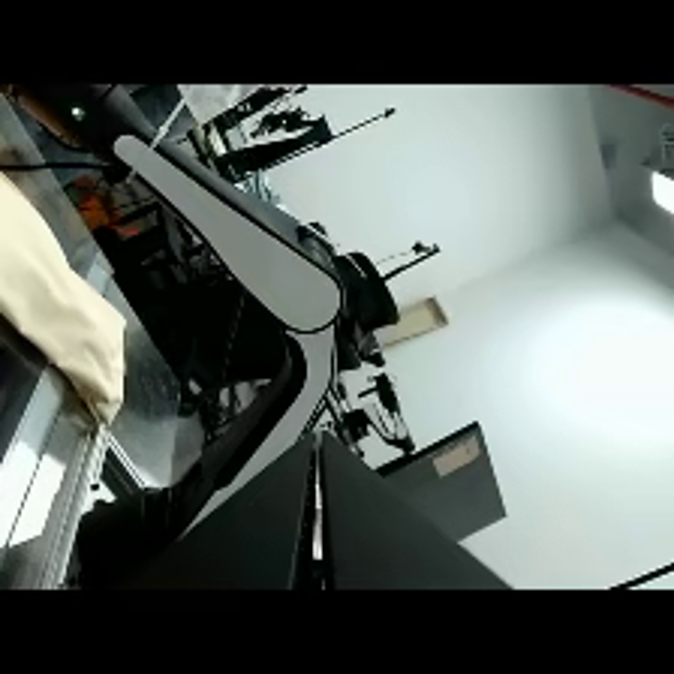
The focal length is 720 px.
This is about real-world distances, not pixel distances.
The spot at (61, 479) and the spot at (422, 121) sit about 441 centimetres from each other.
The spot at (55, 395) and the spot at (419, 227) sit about 455 centimetres from each other.
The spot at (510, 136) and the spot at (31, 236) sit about 459 centimetres from each other.
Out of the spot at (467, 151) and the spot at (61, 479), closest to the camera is the spot at (61, 479).
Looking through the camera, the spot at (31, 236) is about 79 centimetres away.
